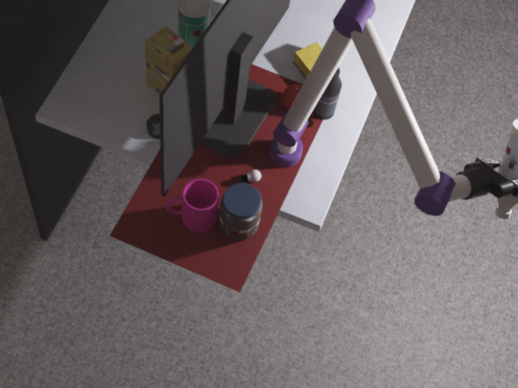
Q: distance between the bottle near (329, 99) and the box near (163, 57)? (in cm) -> 39
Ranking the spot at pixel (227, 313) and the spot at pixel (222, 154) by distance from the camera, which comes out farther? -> spot at pixel (227, 313)
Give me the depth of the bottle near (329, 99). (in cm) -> 213
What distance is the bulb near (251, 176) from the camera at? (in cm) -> 209
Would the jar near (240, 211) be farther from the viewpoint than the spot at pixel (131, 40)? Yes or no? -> no
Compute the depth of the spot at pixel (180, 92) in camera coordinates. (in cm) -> 175
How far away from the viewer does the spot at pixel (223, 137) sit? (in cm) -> 215
